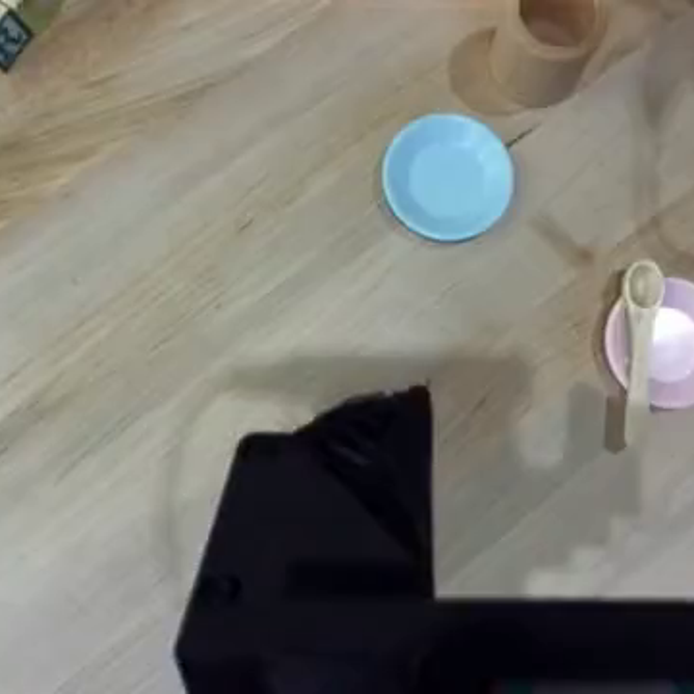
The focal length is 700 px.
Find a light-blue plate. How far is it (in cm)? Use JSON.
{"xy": [448, 174], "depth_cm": 43.0}
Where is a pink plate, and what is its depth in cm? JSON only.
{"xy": [683, 347], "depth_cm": 42.8}
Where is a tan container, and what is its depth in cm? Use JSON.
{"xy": [542, 45], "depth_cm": 38.7}
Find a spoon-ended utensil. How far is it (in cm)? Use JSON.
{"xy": [637, 347], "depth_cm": 42.1}
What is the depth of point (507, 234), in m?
0.43
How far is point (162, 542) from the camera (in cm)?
39.3
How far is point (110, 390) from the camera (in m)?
0.40
